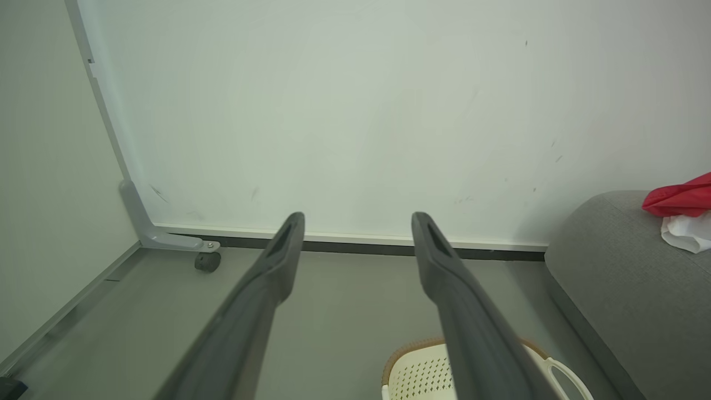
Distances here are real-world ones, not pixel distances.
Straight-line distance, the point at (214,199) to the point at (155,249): 244 millimetres.
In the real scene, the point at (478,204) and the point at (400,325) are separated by 385 millimetres, point to point.
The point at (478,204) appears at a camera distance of 732 millimetres.
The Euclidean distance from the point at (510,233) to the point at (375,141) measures 491 millimetres.
